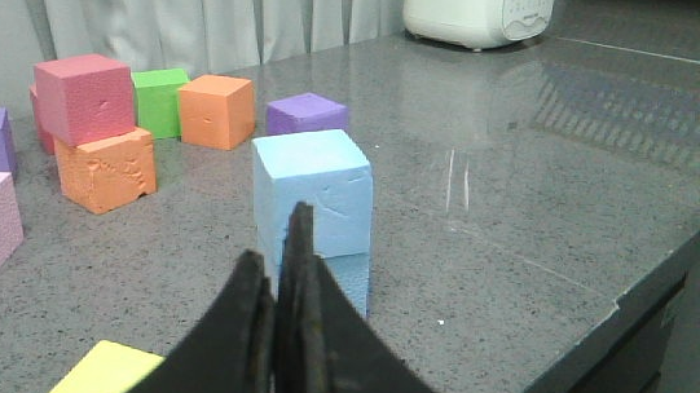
For a viewer looking at a mirror reflection of this photo, which item sits on the left-hand side, the purple cube at (307, 111) or the yellow cube at (111, 367)? the purple cube
With the origin at the purple cube at (307, 111) and x increasing to the left in the image, is the yellow cube at (111, 367)'s x coordinate positive or negative? positive
If the camera were focused on the purple cube at (307, 111), would switching to the yellow cube at (111, 367) mean focusing nearer? yes
If a fog effect that thickens with distance were added to this image, which of the yellow cube at (111, 367) or the purple cube at (307, 111) would look more washed out? the purple cube
Would cropping away the left half of the photo leave the orange cube at (215, 102) in it? no
